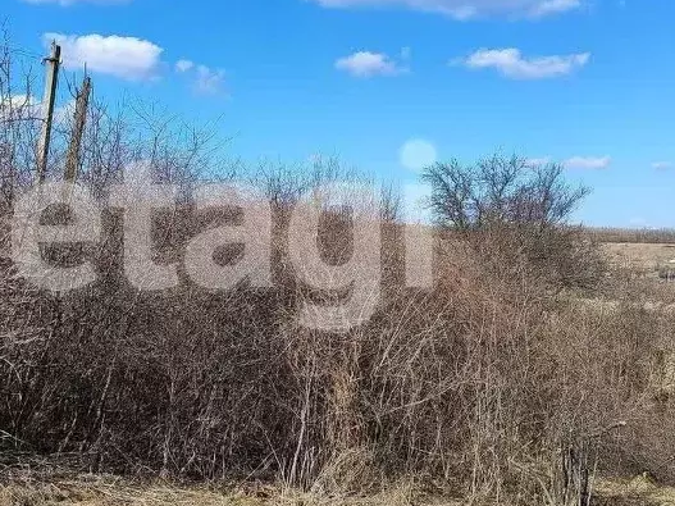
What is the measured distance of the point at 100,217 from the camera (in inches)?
286

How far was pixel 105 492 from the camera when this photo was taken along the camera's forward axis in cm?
629

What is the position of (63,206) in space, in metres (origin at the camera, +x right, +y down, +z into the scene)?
(-2.49, -0.42, 6.95)

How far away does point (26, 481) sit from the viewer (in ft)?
20.1

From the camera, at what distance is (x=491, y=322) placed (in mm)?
7373

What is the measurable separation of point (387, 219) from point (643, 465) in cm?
382

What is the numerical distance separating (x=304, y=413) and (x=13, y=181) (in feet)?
10.8

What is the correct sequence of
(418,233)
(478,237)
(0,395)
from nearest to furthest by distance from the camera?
(0,395) < (418,233) < (478,237)

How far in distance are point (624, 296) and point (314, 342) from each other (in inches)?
376

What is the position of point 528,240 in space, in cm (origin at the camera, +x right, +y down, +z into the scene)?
(429, -30, 1897)

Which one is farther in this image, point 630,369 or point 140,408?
point 630,369

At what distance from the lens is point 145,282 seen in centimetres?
733

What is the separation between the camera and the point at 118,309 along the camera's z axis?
7.23 meters

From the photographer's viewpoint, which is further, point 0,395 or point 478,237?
point 478,237

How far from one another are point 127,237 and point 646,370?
32.2 feet

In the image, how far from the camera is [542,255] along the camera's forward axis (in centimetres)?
2033

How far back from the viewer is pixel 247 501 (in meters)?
6.68

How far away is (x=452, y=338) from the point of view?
25.3ft

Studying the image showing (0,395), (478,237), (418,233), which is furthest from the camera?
(478,237)

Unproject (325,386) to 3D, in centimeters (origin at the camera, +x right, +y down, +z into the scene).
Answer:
(-12, 123, 739)

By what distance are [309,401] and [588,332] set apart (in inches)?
168

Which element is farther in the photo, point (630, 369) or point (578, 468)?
point (630, 369)

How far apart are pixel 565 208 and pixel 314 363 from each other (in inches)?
779
